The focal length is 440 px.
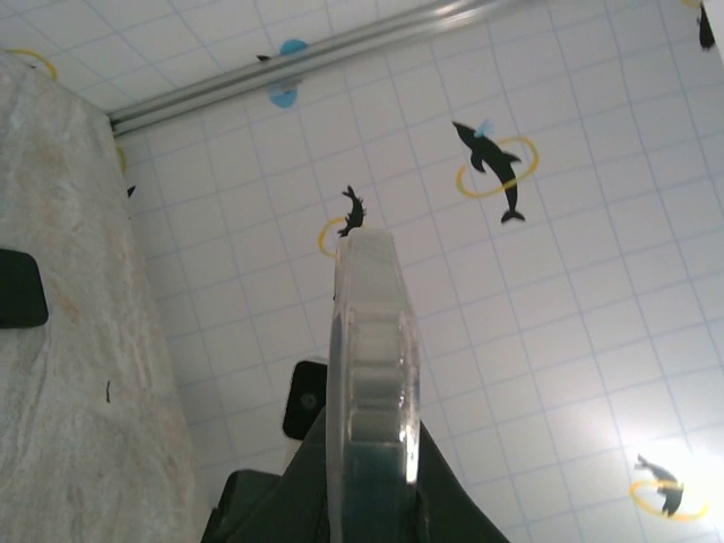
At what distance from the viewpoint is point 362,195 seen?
2.343 feet

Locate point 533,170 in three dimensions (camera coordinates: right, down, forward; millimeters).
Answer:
(273, -163, 698)

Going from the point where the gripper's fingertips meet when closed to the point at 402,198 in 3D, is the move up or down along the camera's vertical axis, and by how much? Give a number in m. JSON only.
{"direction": "up", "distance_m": 0.153}

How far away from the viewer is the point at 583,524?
2.216ft

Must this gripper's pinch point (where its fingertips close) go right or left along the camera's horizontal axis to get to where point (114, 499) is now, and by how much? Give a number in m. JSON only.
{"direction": "left", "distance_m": 0.261}

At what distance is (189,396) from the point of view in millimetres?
716

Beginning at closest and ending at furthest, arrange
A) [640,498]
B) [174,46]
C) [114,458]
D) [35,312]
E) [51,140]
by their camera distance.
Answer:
1. [35,312]
2. [114,458]
3. [51,140]
4. [174,46]
5. [640,498]

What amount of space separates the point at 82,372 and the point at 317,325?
1.093ft

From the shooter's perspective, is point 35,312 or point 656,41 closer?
point 35,312

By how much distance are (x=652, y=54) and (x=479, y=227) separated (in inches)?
15.14

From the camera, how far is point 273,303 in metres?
0.72

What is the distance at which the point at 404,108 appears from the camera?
2.342 feet

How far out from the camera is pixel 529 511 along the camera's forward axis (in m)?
0.68

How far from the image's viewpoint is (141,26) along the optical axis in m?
0.56

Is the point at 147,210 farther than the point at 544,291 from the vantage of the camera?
Yes

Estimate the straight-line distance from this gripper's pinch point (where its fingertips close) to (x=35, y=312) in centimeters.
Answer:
45.2

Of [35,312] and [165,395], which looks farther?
[165,395]

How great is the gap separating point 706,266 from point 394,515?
0.81m

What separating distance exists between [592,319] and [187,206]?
2.212ft

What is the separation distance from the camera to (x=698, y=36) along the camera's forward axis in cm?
68.6

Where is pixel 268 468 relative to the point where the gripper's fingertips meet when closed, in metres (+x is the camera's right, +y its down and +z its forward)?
(-0.149, 0.279, 0.610)

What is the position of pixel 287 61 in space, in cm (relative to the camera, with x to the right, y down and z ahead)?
(-11.6, -33.7, 70.1)

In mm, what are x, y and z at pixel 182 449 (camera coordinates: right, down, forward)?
(-248, 245, 614)

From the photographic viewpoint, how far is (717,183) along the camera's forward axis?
2.226ft

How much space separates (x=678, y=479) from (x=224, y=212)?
823 millimetres

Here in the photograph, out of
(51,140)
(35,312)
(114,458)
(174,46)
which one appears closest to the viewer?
(35,312)

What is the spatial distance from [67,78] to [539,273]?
0.74 metres
